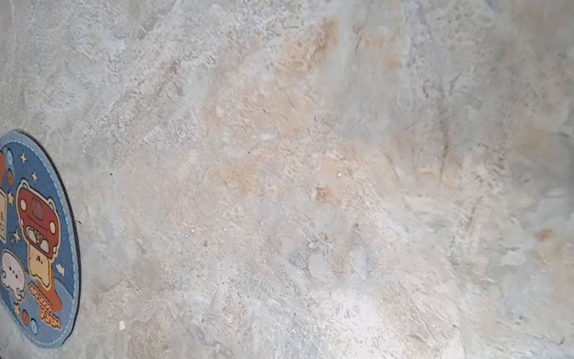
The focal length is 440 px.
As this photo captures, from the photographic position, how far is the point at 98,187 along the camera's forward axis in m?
0.33

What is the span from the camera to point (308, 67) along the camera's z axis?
0.21 m

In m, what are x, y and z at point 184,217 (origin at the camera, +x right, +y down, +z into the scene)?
(-0.061, 0.023, 0.271)

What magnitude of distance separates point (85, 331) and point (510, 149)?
1.145 feet

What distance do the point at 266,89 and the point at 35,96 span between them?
0.25m

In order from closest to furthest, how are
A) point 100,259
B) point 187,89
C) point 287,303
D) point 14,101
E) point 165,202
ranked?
point 287,303 → point 187,89 → point 165,202 → point 100,259 → point 14,101

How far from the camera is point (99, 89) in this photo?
0.32 meters

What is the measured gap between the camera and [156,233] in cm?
29.1

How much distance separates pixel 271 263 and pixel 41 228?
0.26 metres

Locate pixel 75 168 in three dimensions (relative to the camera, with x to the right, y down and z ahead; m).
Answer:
(-0.160, -0.005, 0.352)

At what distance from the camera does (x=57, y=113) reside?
1.193ft

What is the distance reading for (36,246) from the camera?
0.40 meters

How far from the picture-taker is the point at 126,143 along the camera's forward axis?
30.7 cm

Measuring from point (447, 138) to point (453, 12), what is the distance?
42 mm

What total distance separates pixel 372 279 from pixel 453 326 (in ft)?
0.13

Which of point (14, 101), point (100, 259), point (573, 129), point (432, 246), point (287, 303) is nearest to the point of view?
point (573, 129)

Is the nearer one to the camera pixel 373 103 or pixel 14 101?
pixel 373 103

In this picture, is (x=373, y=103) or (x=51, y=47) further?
(x=51, y=47)

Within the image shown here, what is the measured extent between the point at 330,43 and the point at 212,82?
77 millimetres

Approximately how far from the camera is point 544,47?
0.476 ft

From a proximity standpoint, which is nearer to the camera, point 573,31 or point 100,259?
point 573,31

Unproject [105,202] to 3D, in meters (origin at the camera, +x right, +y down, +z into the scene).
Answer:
(-0.129, 0.018, 0.328)

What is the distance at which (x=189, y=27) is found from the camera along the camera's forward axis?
25.9 centimetres
